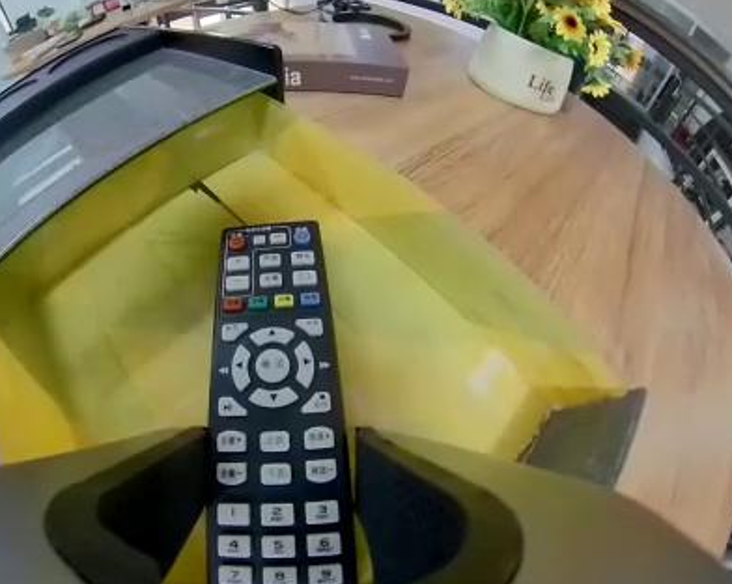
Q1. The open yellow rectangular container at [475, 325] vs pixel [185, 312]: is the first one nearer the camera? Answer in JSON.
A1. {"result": false}

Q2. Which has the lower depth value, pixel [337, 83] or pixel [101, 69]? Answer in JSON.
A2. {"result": "pixel [101, 69]"}

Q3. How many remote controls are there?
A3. Just one

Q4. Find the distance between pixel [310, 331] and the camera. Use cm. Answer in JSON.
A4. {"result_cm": 11.0}

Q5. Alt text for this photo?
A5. A gripper holds a black remote control over a yellow container on a wooden table.

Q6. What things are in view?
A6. A remote control, a yellow container, a box, a white pot of yellow flowers, a wooden table and gripper fingers.

